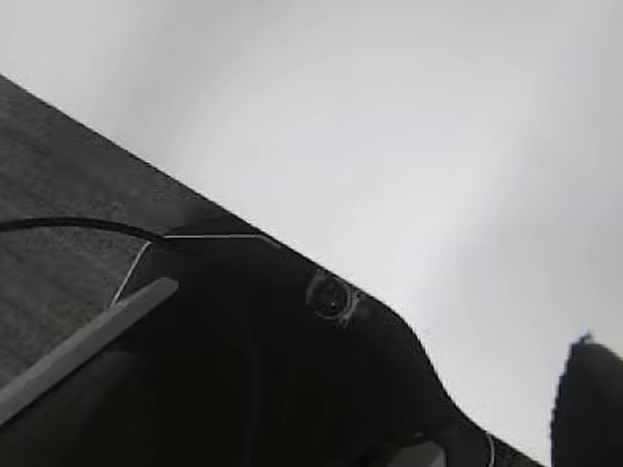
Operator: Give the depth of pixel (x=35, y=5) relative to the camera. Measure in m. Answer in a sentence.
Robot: The range from the camera to pixel (x=35, y=5) is 0.385 metres.
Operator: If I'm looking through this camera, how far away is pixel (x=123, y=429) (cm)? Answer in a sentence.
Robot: Pixel (x=123, y=429) is at a depth of 10.9 centimetres.
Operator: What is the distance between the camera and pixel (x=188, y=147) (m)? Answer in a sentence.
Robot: Pixel (x=188, y=147) lies at roughly 0.361 metres from the camera.
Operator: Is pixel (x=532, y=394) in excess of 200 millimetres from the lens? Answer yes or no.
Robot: Yes
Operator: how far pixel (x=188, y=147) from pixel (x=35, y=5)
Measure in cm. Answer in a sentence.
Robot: The 3D distance between pixel (x=188, y=147) and pixel (x=35, y=5) comes to 10.4 centimetres.
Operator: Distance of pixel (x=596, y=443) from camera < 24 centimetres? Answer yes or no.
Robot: Yes
